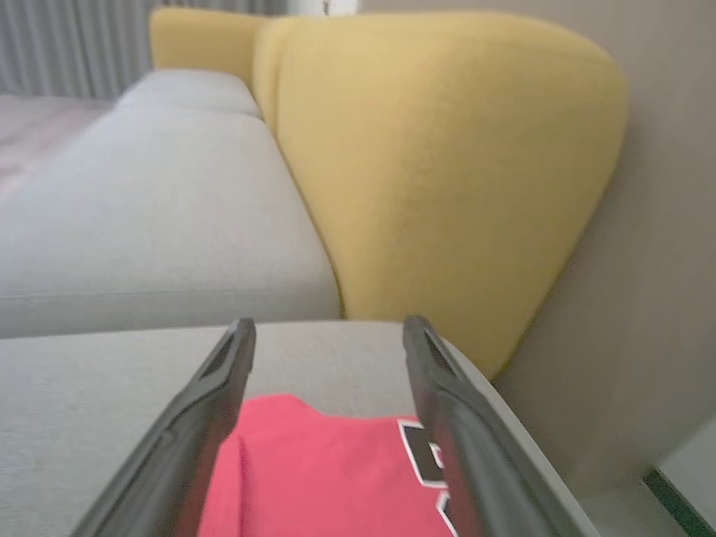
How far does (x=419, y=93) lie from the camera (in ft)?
1.38

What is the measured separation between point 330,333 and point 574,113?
1.178 feet

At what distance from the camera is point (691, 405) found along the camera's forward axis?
1.782ft

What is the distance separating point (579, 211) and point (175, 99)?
1.47 m

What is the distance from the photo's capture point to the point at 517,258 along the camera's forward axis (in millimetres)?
518

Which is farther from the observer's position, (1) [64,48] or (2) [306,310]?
(1) [64,48]

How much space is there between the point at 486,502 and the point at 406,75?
1.530ft

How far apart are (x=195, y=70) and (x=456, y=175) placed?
236.5 cm

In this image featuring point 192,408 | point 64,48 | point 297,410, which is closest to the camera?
point 192,408

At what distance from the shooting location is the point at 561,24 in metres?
0.60

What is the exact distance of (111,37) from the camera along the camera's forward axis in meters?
2.72

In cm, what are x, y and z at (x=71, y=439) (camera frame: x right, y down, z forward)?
(-20.0, 11.9, 22.7)

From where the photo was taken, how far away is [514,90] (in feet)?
1.32

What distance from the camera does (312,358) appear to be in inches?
13.94

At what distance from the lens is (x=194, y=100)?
1.45 meters

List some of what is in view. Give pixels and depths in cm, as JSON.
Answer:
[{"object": "folded red garment", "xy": [308, 470], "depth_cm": 19.1}, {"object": "yellow backrest", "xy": [443, 164], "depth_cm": 42.4}]

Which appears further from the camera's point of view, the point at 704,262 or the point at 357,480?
the point at 704,262

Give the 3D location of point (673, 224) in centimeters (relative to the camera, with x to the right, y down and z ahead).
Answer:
(36.7, -5.1, 45.5)
